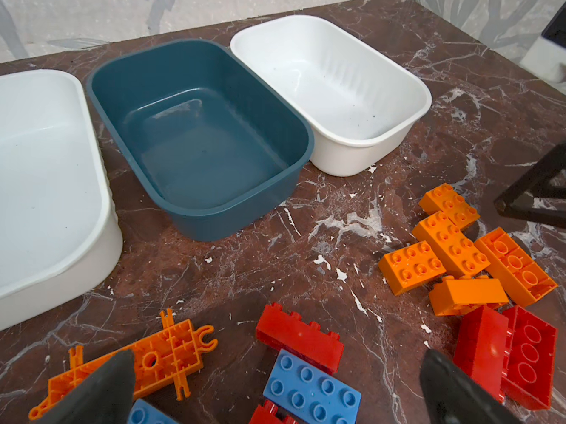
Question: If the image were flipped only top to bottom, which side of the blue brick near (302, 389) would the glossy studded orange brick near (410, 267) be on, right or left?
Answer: right

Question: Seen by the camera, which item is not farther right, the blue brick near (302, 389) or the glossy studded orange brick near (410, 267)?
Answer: the blue brick

